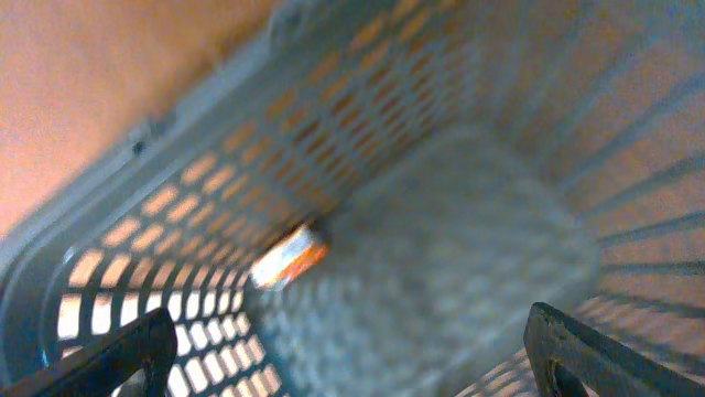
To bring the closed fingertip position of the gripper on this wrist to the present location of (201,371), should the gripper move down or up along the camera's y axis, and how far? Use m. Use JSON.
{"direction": "down", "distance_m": 0.117}

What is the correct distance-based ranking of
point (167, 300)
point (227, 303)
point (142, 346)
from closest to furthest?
point (142, 346), point (167, 300), point (227, 303)

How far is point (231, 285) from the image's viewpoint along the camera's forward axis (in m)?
0.40

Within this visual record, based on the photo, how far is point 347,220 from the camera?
0.42 m

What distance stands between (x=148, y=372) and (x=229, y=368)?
0.974 ft

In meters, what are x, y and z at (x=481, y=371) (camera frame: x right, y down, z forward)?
(0.129, 0.173, 0.359)

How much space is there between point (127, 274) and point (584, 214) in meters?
0.41

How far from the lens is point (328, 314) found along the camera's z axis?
0.41m

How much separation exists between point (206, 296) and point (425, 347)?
9.20 inches

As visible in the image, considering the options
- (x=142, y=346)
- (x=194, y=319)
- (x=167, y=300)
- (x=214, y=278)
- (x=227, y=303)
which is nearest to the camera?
(x=142, y=346)

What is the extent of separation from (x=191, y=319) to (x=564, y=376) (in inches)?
13.02

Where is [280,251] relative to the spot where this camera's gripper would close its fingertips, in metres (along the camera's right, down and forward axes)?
(-0.078, 0.023, 0.292)

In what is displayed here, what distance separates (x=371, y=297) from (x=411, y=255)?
0.06 metres

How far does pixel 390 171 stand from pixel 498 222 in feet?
0.43

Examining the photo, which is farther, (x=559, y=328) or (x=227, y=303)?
(x=227, y=303)

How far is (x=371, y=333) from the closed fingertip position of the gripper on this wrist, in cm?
31.7

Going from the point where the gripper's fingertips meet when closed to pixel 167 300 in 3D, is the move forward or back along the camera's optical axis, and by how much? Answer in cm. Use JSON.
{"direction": "forward", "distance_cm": 21.9}

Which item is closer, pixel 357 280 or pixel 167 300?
pixel 167 300

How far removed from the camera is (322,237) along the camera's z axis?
1.352ft

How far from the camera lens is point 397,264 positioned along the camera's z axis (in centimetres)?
39.9

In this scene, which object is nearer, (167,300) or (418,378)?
(167,300)

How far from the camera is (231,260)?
1.176 feet

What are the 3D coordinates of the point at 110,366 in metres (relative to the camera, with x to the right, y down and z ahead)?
(-0.048, 0.033, 0.070)

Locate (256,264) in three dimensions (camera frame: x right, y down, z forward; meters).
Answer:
(-0.108, 0.072, 0.396)

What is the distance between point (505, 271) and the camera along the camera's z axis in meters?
0.37

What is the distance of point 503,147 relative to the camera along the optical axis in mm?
389

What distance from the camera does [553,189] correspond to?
14.58 inches
